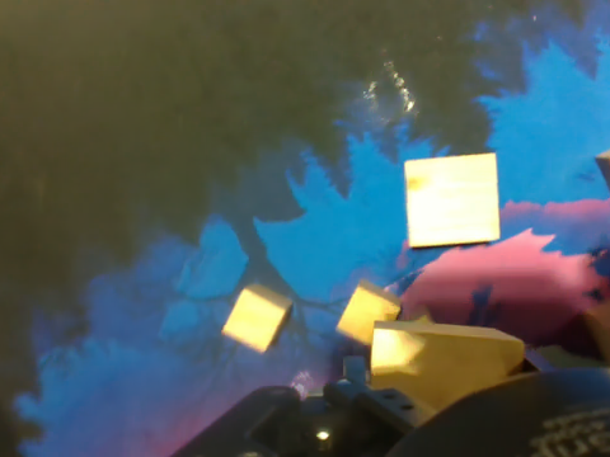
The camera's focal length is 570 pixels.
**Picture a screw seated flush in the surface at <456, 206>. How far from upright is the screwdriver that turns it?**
around 1 degree

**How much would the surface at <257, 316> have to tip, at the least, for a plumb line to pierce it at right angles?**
around 1 degree

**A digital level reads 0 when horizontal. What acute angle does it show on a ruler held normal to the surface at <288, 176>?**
around 90 degrees

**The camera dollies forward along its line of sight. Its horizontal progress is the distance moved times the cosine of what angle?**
around 80 degrees

